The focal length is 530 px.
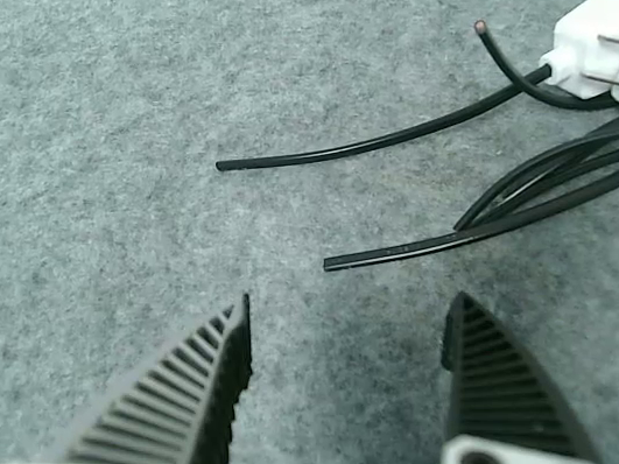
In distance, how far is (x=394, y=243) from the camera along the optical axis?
16.3 cm

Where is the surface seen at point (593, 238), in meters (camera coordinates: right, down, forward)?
(0.082, 0.002, 0.153)

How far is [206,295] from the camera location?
16.7cm

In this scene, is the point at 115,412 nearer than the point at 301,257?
Yes

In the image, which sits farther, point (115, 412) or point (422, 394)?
point (422, 394)

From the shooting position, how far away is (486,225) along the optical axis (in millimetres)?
156

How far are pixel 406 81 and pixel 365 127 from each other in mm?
24

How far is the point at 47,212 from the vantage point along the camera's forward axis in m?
0.19

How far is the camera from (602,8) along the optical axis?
0.531ft

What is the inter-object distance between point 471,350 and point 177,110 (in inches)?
5.78

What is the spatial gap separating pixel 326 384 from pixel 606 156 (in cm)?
10.7

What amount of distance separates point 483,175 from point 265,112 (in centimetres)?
8.1

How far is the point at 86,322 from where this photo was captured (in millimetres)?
171

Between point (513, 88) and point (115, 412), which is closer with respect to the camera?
point (115, 412)

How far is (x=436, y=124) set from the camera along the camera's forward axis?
0.17m

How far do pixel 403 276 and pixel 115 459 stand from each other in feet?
0.33

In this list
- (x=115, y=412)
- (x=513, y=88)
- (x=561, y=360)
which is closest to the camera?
(x=115, y=412)

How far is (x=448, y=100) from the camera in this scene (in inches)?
7.13

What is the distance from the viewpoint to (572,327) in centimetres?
14.5

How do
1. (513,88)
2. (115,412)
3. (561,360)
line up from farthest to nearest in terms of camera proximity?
1. (513,88)
2. (561,360)
3. (115,412)

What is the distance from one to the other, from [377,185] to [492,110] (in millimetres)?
47

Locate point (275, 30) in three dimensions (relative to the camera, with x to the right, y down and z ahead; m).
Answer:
(-0.014, -0.081, 0.210)

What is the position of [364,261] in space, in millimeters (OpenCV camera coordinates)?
(17, 9, 160)
